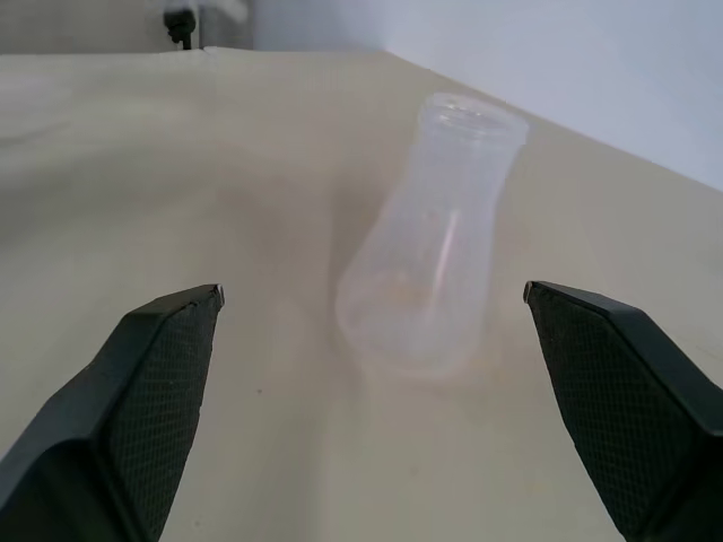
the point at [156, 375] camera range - 6.7 cm
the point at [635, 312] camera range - 7.4 cm
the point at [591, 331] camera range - 7.6 cm
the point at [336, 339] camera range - 24.2 cm
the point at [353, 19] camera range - 87.9 cm
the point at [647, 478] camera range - 6.3 cm
